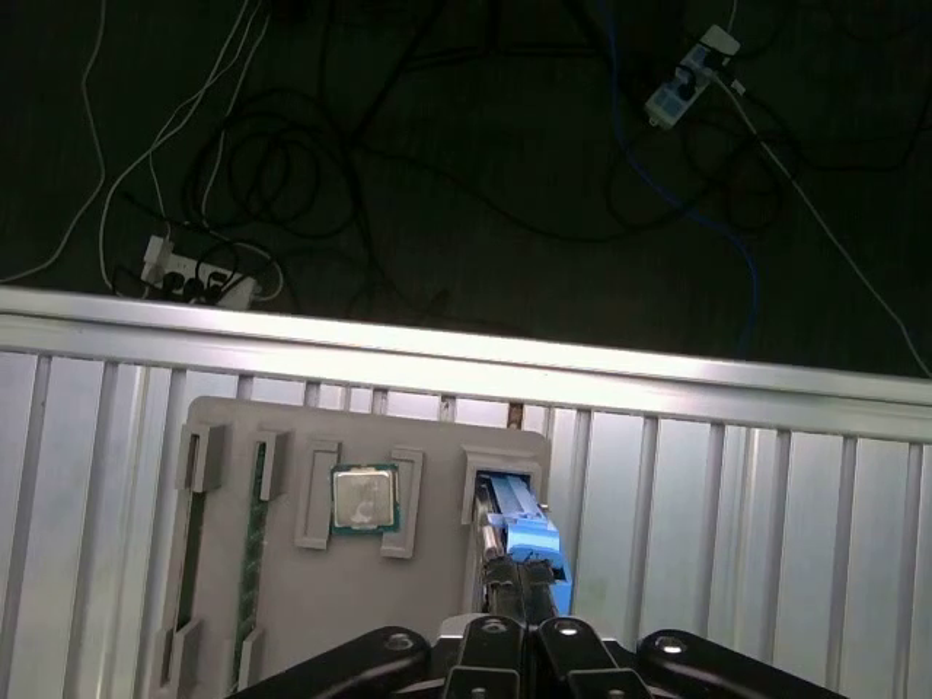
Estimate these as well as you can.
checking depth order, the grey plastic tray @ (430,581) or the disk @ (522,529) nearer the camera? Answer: I'd say the disk.
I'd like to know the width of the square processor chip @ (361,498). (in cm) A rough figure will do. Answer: Around 4cm across.
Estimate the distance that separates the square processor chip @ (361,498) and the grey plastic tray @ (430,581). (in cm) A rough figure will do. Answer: Roughly 6cm in a straight line.
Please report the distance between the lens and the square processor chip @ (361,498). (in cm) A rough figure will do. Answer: 31cm from the camera.
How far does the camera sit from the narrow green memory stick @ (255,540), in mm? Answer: Around 310mm.
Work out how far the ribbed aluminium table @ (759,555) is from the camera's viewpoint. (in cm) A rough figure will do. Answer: It's about 33cm away.
